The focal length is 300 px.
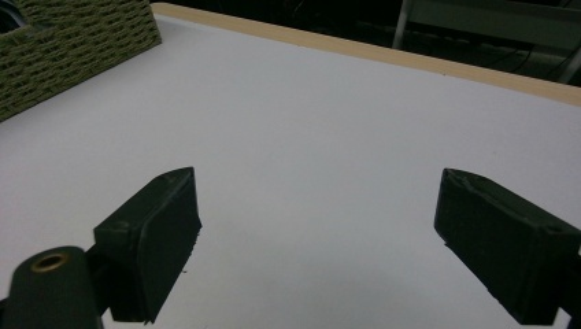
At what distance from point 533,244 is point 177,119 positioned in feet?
0.989

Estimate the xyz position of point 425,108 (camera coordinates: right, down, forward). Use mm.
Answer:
(142, -58, 308)

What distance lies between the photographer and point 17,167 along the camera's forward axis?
0.858 feet

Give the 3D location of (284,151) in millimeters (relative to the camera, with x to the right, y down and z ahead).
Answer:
(-4, -12, 270)

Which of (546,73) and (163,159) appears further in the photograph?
(546,73)

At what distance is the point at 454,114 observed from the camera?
0.988ft

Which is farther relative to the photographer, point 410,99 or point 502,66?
point 502,66

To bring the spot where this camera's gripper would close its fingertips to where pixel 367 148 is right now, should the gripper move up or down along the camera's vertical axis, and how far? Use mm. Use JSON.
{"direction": "up", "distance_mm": 23}

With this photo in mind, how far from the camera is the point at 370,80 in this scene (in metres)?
0.350

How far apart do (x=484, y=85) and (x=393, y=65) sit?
0.354 ft

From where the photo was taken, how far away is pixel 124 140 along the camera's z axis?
0.284m

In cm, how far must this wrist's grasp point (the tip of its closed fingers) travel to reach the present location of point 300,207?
11.7

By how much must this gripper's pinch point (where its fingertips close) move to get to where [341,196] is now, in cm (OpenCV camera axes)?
(3.2, 1.6, 12.0)

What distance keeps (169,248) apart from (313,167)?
0.621 feet

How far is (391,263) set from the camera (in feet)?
0.637

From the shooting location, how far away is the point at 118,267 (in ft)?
0.203

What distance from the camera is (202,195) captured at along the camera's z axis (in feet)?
0.777

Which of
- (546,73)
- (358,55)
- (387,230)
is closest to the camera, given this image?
(387,230)

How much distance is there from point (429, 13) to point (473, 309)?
5.041 ft

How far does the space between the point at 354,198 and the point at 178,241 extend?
173 mm

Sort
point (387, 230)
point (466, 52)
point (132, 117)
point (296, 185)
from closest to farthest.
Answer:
point (387, 230), point (296, 185), point (132, 117), point (466, 52)

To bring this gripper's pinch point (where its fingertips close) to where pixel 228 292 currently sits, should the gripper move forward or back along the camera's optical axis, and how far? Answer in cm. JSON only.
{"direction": "forward", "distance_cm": 7.1}

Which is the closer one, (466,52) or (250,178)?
(250,178)

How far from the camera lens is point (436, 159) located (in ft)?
0.847

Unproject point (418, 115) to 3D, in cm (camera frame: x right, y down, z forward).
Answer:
(13.1, -5.0, 30.1)

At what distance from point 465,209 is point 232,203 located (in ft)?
0.579

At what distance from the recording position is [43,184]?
248 millimetres
